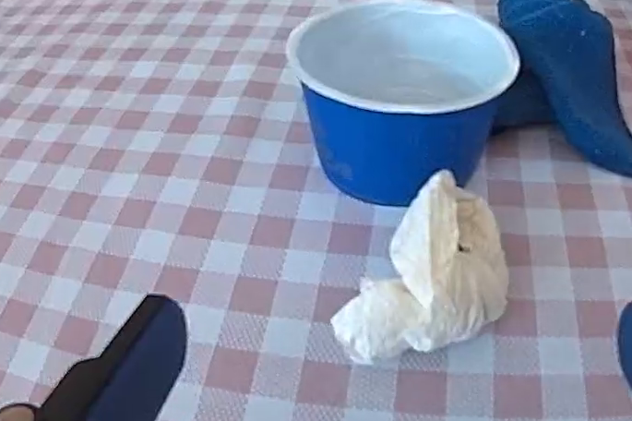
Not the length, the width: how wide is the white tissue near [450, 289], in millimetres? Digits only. 33
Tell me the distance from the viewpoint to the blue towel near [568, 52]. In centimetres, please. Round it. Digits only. 24
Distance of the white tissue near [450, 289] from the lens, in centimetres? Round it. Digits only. 15
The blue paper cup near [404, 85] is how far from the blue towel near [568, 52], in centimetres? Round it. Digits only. 7
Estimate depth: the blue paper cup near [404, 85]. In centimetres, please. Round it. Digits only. 24
